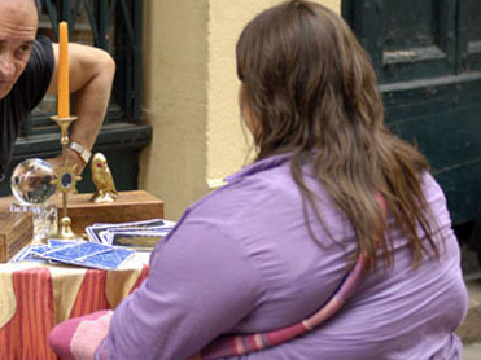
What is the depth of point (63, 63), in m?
5.193
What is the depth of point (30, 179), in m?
5.291
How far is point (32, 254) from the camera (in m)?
5.029
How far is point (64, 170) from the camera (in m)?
5.366
